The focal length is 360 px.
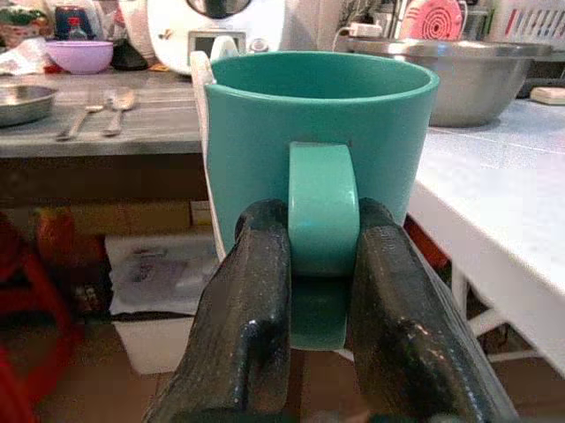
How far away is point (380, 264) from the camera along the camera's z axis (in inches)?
2.57

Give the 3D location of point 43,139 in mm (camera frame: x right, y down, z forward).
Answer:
(-272, -76, 412)

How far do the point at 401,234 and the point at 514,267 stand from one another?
18.7 centimetres

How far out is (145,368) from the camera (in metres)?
0.94

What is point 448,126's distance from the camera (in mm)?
498

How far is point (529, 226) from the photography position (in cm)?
25.5

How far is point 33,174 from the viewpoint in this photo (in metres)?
0.43

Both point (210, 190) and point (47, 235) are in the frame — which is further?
point (47, 235)

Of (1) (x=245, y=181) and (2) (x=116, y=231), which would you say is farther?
(2) (x=116, y=231)

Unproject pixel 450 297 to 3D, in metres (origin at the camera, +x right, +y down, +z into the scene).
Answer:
(0.030, 0.016, 0.063)

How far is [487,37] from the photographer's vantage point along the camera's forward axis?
769 mm

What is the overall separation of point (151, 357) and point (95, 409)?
0.531ft

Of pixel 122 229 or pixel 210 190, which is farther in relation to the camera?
pixel 122 229

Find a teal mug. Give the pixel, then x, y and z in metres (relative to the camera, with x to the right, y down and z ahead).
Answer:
(318, 124), at (0.009, -0.020, 0.088)

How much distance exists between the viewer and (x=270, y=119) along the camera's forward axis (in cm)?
9.0

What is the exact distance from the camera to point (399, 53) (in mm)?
455

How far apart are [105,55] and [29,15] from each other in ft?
0.63

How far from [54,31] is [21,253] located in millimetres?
552
